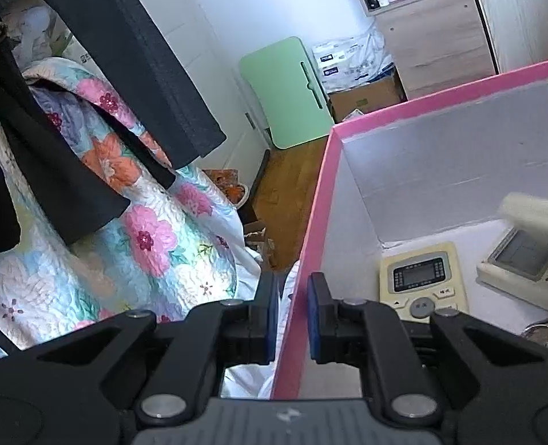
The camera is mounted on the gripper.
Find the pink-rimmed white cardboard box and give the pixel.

x=481, y=103

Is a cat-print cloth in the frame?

no

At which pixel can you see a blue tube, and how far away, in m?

I don't see the blue tube anywhere in the frame.

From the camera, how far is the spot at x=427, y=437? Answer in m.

0.05 m

